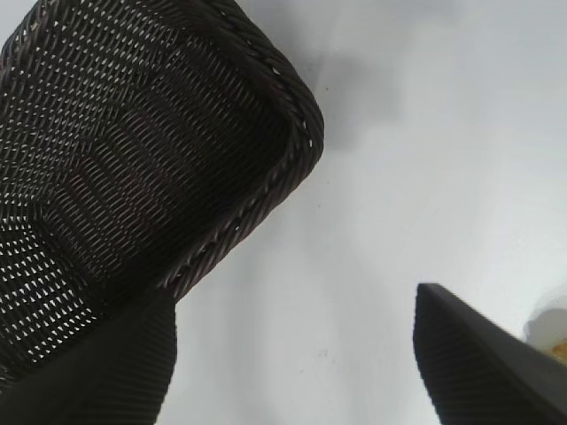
Looking through the camera, the spot at pixel (291,350) is about 344 millimetres away.
The straight-line distance between the spot at pixel (347,389) and the spot at pixel (85,235) is 245 millimetres.
Relative to the camera, the spot at pixel (85,235) sits at a depth of 385 millimetres.
A string stretched from the spot at pixel (93,115) to the spot at pixel (291,350) would measure 240 millimetres.
In camera coordinates, the spot at pixel (224,309) has a depth of 358 millimetres.
Relative to the camera, the spot at pixel (93,115) sits at a depth of 364 millimetres.
The distance from the camera to the spot at pixel (275,142) is 344 millimetres.
